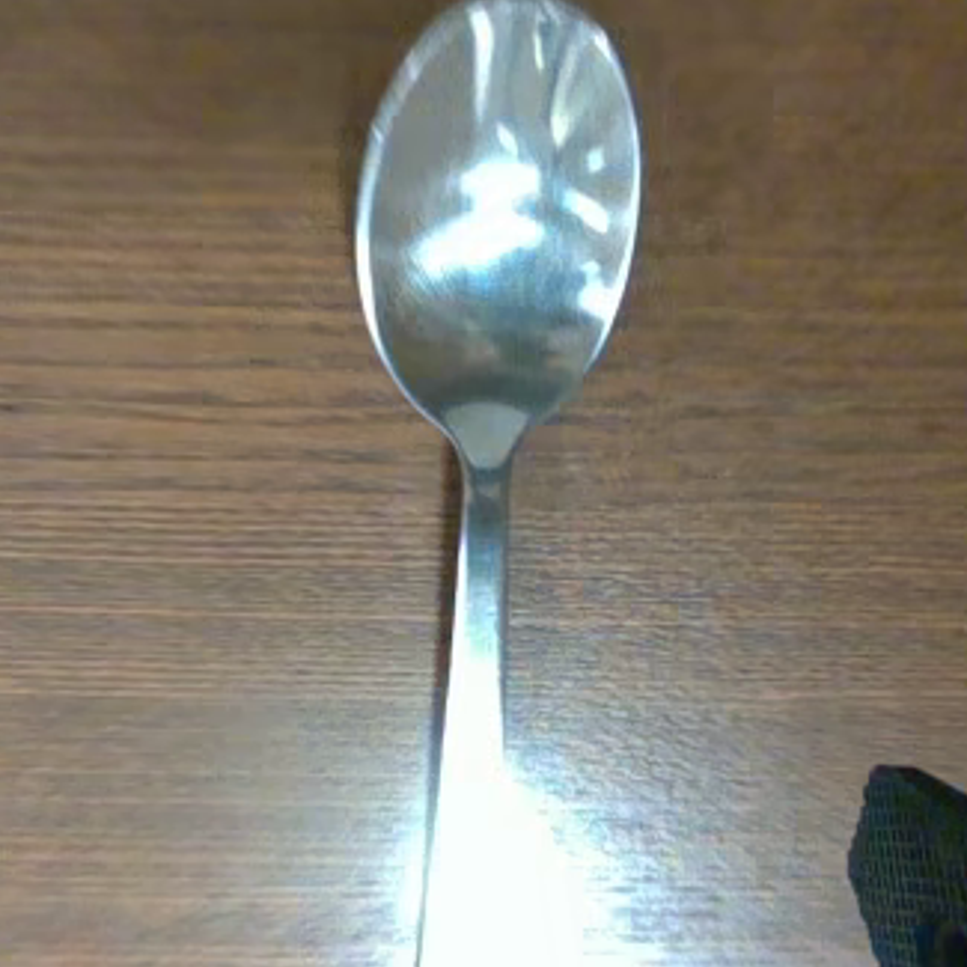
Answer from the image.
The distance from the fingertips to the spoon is 8 centimetres.
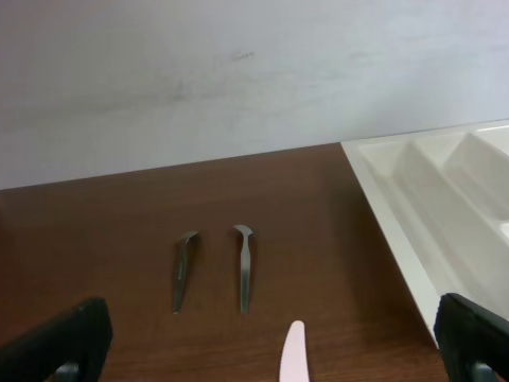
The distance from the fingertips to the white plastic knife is 20 centimetres.
